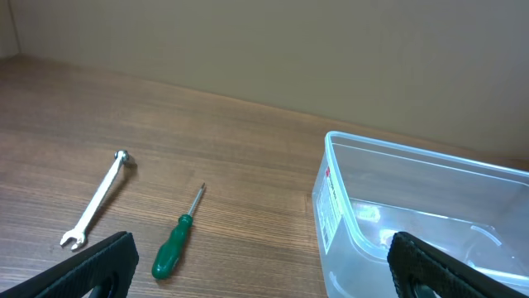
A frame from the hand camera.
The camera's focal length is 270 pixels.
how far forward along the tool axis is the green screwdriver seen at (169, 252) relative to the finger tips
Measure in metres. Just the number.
0.111
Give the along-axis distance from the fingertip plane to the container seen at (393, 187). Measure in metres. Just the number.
0.245
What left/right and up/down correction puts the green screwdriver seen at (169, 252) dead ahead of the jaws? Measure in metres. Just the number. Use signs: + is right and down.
(-0.088, 0.123)
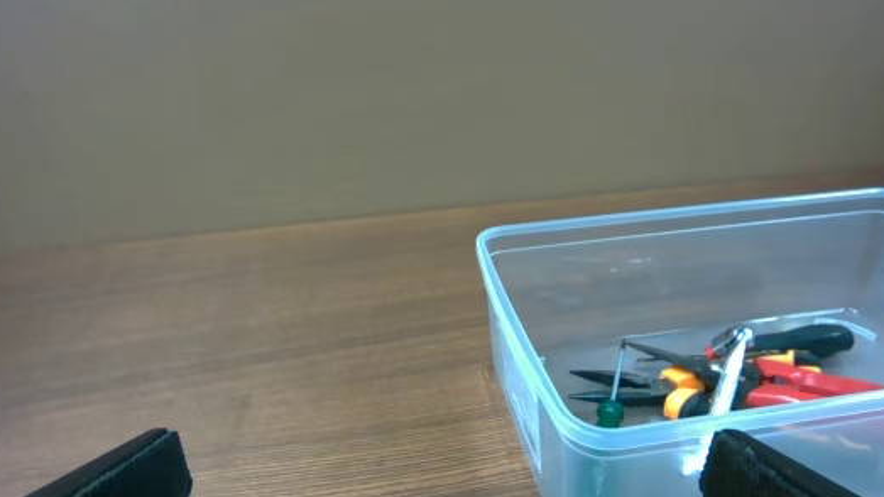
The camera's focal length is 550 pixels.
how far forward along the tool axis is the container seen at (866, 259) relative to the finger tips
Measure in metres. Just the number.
0.287
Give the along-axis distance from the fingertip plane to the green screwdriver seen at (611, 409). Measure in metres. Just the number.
0.175
